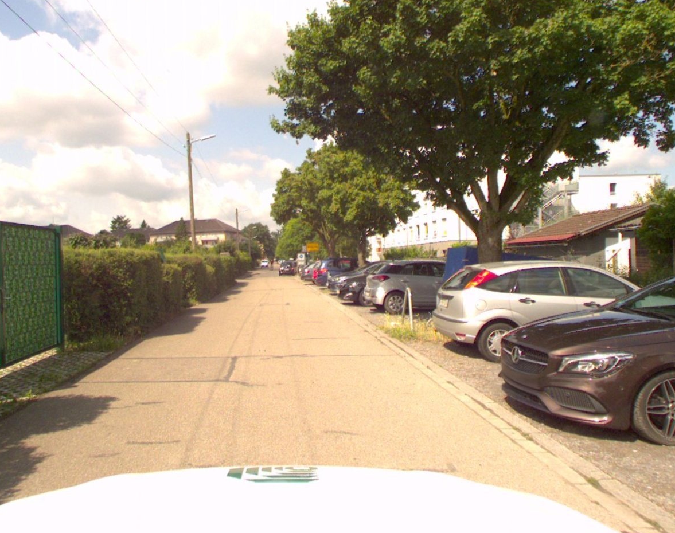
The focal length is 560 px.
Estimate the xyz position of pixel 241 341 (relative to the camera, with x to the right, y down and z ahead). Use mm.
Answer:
(-1845, 1382, 10163)

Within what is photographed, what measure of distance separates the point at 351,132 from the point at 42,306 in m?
8.83

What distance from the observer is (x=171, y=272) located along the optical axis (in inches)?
588

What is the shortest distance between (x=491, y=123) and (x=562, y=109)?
5.65 ft

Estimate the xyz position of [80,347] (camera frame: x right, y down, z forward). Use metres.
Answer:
(-4.56, 1.41, 9.27)

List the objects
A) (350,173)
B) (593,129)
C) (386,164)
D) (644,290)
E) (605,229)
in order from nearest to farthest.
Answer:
1. (644,290)
2. (593,129)
3. (386,164)
4. (605,229)
5. (350,173)

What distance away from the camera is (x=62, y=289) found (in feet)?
29.9

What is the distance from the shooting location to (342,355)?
350 inches

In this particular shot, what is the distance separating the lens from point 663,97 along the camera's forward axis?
1067cm

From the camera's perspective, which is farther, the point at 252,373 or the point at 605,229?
the point at 605,229

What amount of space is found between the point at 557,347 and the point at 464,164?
249 inches

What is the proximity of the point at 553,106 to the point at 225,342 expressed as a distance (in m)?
6.83

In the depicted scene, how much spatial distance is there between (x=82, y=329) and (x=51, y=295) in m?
1.29

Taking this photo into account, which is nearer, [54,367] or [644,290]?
[644,290]

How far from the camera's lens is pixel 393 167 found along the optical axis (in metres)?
11.1

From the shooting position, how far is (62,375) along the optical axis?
7037 millimetres

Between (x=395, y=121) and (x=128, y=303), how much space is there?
20.0 feet

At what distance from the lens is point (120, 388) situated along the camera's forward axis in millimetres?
6366

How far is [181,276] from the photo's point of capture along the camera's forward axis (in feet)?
54.2

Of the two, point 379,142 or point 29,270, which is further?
point 379,142

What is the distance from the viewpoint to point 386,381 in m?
7.07

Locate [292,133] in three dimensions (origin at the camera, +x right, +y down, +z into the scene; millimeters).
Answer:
(-1177, -3201, 13461)

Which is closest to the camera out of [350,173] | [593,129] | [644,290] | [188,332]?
[644,290]
